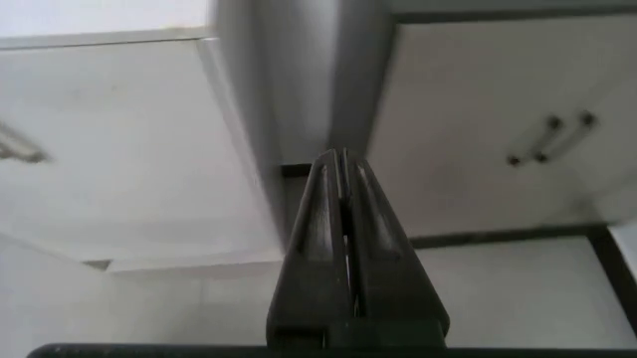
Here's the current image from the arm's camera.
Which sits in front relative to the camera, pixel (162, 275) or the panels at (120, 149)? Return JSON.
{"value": "panels at (120, 149)"}
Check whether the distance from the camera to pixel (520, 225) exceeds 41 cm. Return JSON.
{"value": true}
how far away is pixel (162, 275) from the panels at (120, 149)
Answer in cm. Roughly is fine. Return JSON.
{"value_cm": 72}
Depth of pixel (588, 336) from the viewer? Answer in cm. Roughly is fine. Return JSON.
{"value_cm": 103}
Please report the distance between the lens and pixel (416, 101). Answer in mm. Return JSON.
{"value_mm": 438}
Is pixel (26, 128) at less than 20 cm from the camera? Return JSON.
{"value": false}
